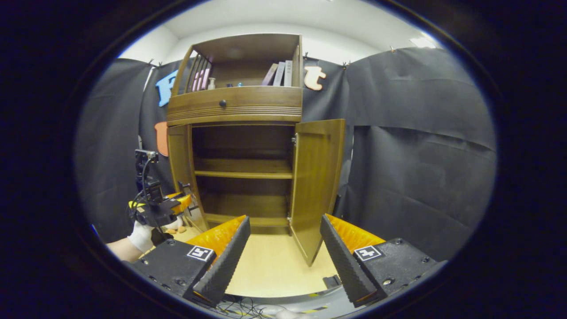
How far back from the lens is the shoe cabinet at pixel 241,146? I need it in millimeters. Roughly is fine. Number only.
891
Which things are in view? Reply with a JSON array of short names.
["wooden cabinet", "open cabinet doors", "drawer", "books", "black cloth", "coloured letters", "gripper fingers", "gloved hand", "cables"]
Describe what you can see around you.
A brown wooden cabinet stands ahead with its lower doors open, showing empty shelves, while books sit in its open upper section. Black cloth hangs around it, with a few large coloured letters on display. My two black and orange gripper fingers are in front, and a gloved hand is on the left near another black and orange device.
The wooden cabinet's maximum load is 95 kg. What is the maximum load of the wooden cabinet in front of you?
The wooden cabinet's maximum load is 95 kg.
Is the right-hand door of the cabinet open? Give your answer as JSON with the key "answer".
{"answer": "yes"}
